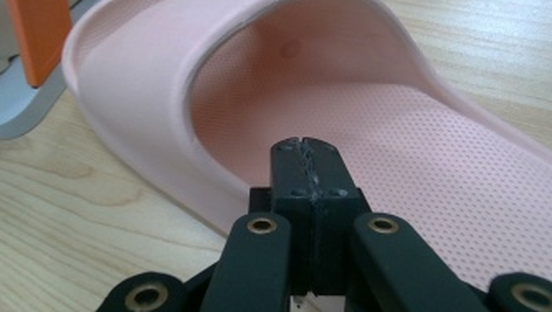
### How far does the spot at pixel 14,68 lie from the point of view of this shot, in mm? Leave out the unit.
211

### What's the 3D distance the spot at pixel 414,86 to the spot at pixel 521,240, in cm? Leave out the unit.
8.0

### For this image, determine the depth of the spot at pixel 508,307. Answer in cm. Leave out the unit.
5.4

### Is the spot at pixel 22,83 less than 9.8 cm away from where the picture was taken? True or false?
false

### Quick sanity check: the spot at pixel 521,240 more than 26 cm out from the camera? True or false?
false

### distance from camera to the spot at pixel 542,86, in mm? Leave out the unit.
160

